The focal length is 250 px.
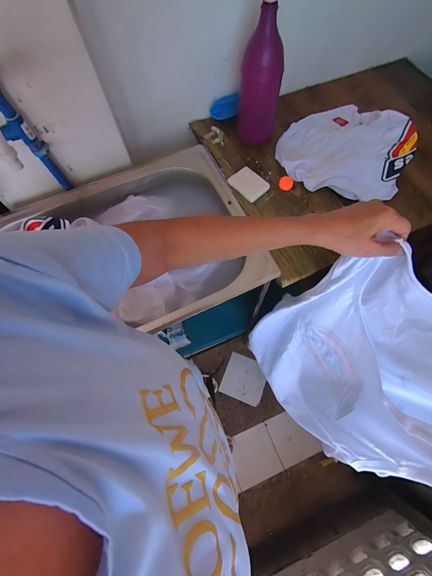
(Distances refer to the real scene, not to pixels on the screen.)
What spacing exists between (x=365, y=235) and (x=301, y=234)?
8.1 centimetres

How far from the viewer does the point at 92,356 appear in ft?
0.600

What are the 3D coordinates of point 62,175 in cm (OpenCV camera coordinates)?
(-35.0, -25.5, 57.7)

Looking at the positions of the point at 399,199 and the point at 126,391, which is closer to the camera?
the point at 126,391

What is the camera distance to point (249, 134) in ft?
2.011

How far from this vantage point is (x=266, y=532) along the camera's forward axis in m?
0.966

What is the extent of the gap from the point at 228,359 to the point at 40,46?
1177 mm

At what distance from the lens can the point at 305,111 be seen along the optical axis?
0.697 metres

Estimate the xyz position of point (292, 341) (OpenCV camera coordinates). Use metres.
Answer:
(0.197, 0.138, 0.658)

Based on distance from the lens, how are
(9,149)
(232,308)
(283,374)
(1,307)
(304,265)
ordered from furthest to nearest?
1. (232,308)
2. (283,374)
3. (304,265)
4. (9,149)
5. (1,307)

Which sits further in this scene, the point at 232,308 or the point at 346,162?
the point at 232,308

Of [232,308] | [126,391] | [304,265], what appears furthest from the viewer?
[232,308]

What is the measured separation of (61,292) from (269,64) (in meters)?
0.574

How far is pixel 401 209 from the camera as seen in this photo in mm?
561

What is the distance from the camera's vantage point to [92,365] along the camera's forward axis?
178mm

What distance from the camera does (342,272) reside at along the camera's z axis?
0.420 metres

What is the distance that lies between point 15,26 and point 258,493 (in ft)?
4.895

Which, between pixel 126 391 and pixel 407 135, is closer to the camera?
pixel 126 391

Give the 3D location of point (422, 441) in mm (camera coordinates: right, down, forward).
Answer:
(247, 183, 303)

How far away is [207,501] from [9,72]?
2.084 feet

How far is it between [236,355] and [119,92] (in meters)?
1.085

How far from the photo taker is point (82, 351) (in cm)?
17.9

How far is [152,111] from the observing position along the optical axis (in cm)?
61.5
